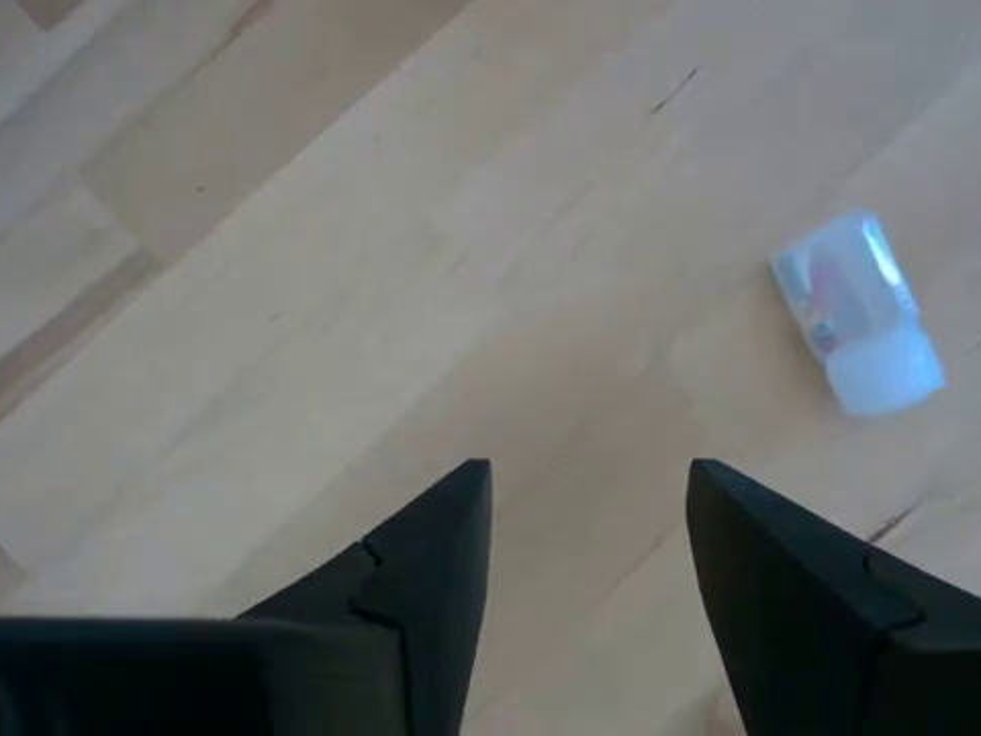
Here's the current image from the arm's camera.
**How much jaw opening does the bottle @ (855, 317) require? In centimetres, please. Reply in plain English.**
The breadth of the bottle @ (855, 317) is about 4.3 cm.

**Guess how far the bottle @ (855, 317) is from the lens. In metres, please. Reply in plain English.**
The z-distance from the camera to the bottle @ (855, 317) is 0.241 m.

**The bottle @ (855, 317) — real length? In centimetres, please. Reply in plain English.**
The longest side of the bottle @ (855, 317) is approximately 7.2 cm.

